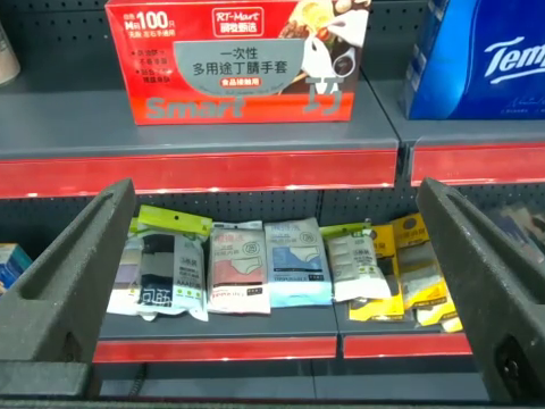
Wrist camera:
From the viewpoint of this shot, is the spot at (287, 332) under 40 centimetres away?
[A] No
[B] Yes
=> A
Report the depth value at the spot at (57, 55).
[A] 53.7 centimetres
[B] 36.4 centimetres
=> A
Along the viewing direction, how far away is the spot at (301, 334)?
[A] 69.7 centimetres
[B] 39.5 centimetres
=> A
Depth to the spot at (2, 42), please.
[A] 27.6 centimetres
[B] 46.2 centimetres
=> B
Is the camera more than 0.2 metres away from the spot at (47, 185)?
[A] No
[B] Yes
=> B
